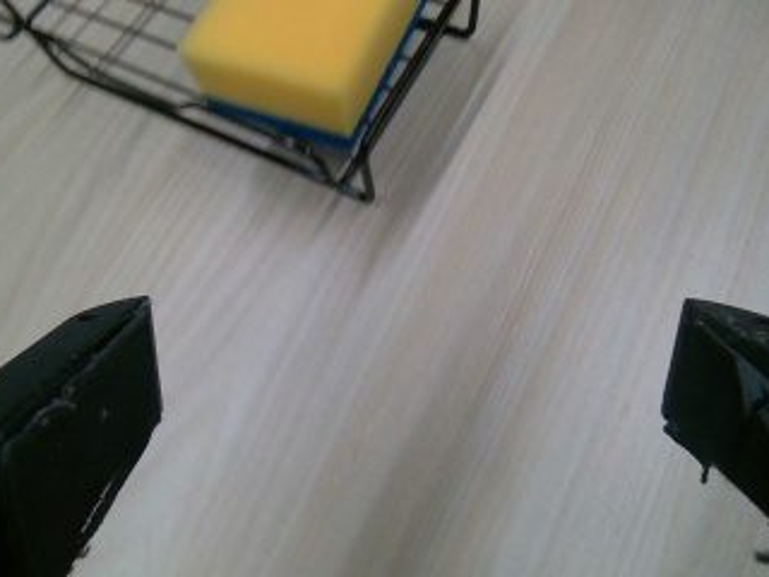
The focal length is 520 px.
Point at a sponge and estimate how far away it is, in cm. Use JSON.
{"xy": [289, 58], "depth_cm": 18.5}
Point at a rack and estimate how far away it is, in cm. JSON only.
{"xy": [106, 39], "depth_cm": 29.5}
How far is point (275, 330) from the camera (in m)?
0.217
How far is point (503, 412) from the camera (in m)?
0.195
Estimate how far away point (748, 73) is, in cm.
23.9
